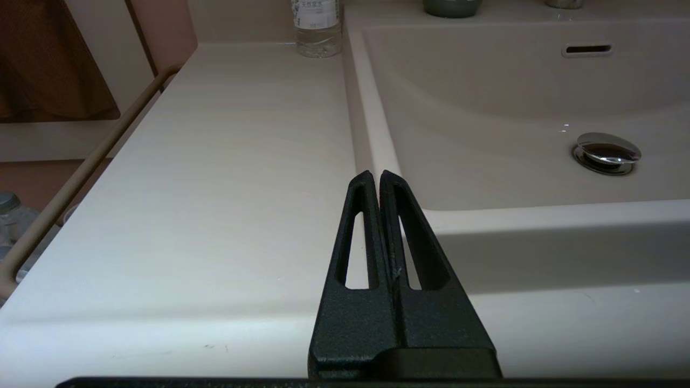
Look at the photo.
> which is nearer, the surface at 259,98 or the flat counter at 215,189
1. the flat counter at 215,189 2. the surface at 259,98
1.
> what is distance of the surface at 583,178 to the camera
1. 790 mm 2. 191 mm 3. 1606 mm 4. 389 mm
4.
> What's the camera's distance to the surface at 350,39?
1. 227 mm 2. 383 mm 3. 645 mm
2.
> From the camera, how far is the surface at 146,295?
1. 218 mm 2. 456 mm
1.
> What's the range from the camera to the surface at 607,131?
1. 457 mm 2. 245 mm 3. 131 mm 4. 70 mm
1.
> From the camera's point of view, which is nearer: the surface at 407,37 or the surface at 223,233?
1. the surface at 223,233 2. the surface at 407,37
1.
